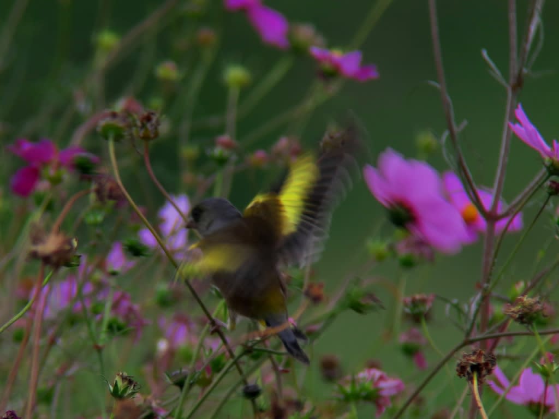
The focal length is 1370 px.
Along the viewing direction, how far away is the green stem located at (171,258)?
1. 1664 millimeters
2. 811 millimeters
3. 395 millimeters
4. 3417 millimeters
2.

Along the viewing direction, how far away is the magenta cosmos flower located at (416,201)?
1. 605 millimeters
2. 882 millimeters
2.

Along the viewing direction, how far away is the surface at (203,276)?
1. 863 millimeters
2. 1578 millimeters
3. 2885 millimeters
1.

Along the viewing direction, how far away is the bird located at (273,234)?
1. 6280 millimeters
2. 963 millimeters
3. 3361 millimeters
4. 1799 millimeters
2.

